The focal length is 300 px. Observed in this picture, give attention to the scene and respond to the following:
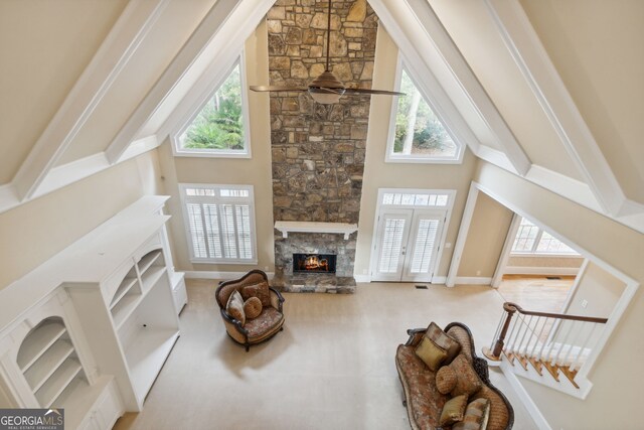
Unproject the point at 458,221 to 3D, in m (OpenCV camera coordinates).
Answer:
(3.25, 0.14, 7.03)

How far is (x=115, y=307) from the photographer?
4.25 m

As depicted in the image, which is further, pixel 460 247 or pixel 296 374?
pixel 460 247

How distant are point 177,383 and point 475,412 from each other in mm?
4426

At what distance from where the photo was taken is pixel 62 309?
3416 mm

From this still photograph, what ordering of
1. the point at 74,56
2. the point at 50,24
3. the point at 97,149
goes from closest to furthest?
the point at 50,24
the point at 74,56
the point at 97,149

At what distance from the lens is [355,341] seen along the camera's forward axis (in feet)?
19.0

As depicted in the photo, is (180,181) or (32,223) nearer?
(32,223)

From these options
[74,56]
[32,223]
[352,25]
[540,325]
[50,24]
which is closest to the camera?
[50,24]

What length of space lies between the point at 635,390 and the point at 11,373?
6.25 m

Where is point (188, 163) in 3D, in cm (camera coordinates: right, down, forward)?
(-290, -111, 641)

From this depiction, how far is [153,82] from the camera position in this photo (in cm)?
421

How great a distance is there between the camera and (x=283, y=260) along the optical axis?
7.15m

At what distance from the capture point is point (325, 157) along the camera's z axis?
634 cm

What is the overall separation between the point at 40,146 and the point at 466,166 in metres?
7.02

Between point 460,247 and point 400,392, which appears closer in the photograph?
point 400,392

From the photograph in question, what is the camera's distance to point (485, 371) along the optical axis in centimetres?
429

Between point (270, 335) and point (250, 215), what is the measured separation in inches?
106

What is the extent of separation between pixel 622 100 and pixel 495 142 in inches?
120

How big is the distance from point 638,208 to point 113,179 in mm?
7145

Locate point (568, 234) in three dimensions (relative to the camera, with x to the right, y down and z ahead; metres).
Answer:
(3.46, 0.27, 4.15)

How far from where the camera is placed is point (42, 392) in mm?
3420

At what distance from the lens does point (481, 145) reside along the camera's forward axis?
20.1 feet
